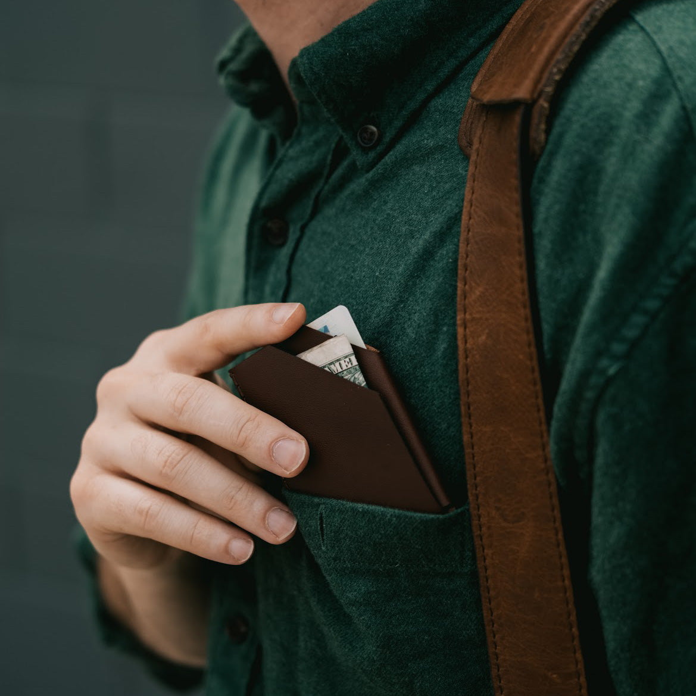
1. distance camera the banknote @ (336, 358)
39.9 cm
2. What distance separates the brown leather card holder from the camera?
39.8 cm
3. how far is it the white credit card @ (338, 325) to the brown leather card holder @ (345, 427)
3.7 cm
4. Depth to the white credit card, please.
40.6 cm
